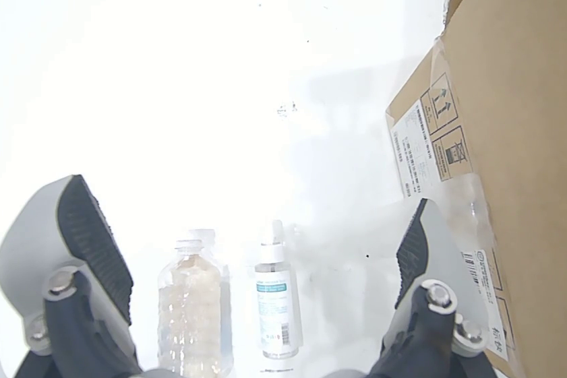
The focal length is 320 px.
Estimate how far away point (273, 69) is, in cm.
38.8
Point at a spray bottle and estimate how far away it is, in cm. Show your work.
Position in the image: (277, 298)
Opposite edges: (271, 224), (282, 360)
Span in the image = sqrt((282 - 271)**2 + (360 - 224)**2) = 136 px
Real span ~ 13.9 cm
Depth = focal length * real span / span in the image = 320 * 13.9 / 136 = 32.7 cm
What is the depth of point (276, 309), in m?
0.327
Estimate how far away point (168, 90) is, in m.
0.403
